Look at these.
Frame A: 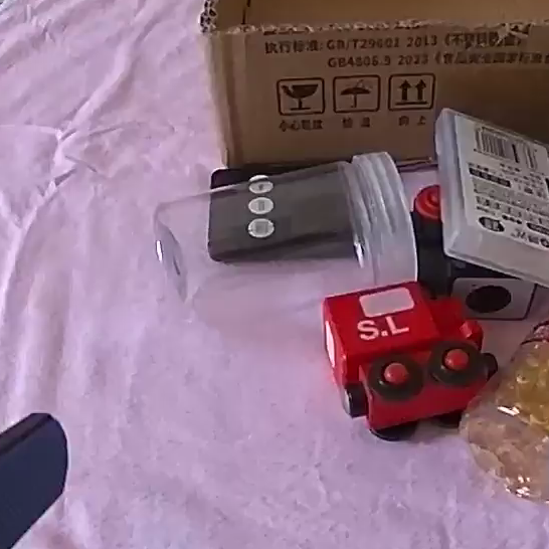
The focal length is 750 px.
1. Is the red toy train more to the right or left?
right
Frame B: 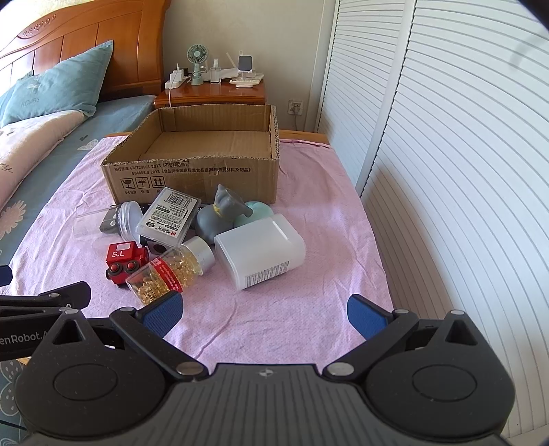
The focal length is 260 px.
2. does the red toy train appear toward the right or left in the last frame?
left
